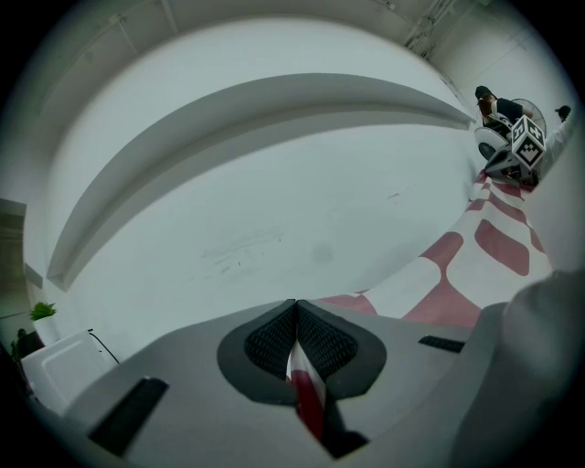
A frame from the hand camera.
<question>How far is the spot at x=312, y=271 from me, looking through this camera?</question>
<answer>Its depth is about 419 millimetres.</answer>
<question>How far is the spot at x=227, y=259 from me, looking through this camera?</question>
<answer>Its depth is about 390 millimetres.</answer>
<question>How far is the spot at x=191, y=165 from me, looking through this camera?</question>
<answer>Its depth is about 389 millimetres.</answer>
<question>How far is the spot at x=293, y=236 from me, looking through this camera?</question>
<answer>Its depth is about 418 millimetres.</answer>
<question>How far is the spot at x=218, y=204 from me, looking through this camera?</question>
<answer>Its depth is about 396 millimetres.</answer>
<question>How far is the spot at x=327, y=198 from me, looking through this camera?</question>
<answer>Its depth is about 438 millimetres.</answer>
